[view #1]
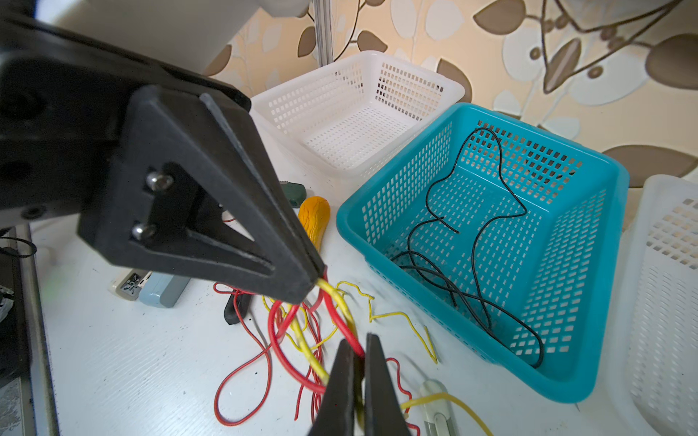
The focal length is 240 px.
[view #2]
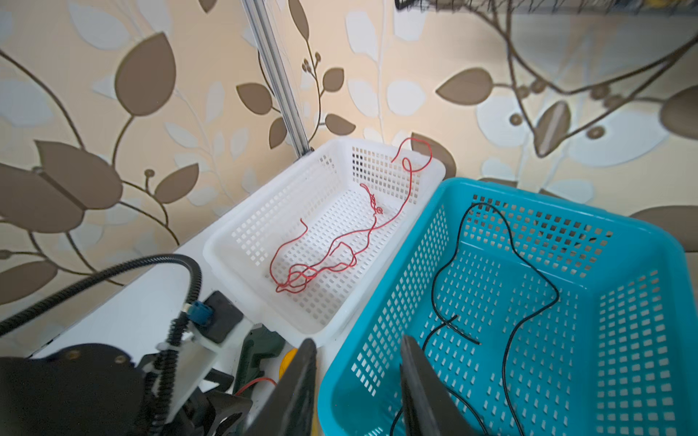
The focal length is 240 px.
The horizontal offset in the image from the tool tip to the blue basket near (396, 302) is 5.1 centimeters to the right.
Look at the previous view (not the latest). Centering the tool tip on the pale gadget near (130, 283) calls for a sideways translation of 28.5 centimeters to the left.
